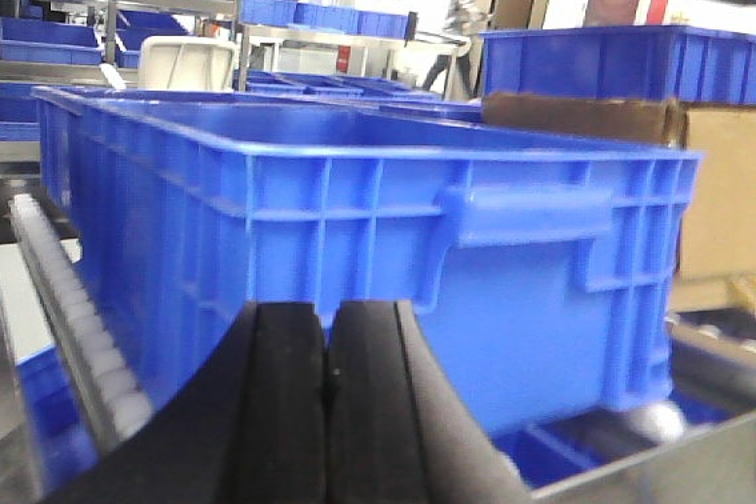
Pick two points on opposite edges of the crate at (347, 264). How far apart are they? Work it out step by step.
True span ≈ 45.5 cm
Edge pixels: (83, 241), (667, 292)
Span in pixels = √((667 - 83)² + (292 - 241)²) = 586 px
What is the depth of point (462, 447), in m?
0.076
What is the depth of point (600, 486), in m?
0.307
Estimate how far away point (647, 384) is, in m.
0.419
